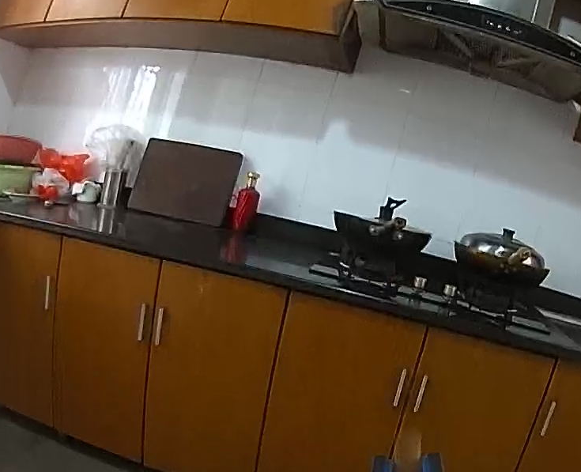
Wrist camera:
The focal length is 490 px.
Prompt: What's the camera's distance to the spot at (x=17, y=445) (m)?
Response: 1.38

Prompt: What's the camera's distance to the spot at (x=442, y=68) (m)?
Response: 1.71

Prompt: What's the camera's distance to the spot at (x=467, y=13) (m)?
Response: 1.26

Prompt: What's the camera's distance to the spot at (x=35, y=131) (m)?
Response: 2.07

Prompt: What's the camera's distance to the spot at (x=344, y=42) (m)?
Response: 1.48

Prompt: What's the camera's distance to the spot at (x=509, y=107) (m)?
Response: 1.66

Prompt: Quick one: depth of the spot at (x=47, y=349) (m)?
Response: 1.43

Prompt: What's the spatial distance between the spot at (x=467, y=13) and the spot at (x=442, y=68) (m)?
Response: 0.45

